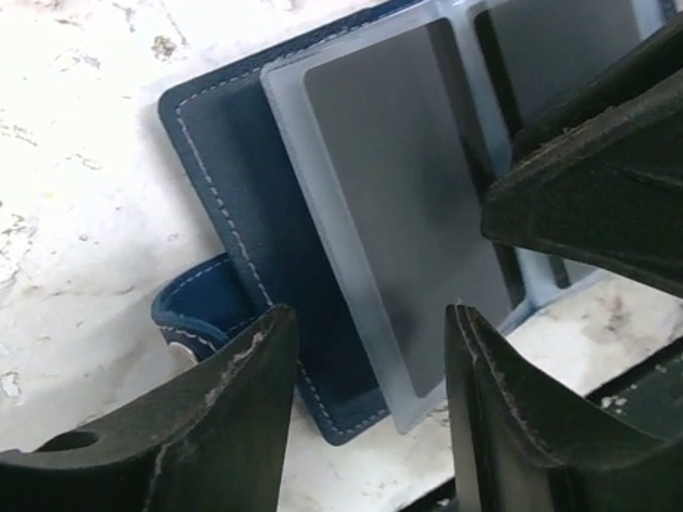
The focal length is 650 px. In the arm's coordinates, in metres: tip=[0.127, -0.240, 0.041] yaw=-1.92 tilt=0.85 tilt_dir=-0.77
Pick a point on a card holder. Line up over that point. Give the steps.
Card holder: pixel (279, 267)
Going straight down, the gripper lands at: (364, 314)
Gap right in the picture: about -0.016 m
Gap up in the picture: about 0.010 m
Picture right, in the arm's axes = (cos(yaw), sin(yaw)) = (cos(-1.92), sin(-1.92)) = (-0.342, -0.940)
Picture up, in the arm's axes = (-sin(yaw), cos(yaw)) = (0.940, -0.342)
Move = gap right * picture right + gap up * picture up = -0.016 * (-0.342, -0.940) + 0.010 * (0.940, -0.342) = (0.015, 0.012) m
Target = tip + move = (0.127, -0.240) + (0.015, 0.012) = (0.142, -0.228) m
Distance to move = sqrt(0.015^2 + 0.012^2) = 0.019 m
Already lined up (within 0.02 m)? 0.019 < 0.02, so yes
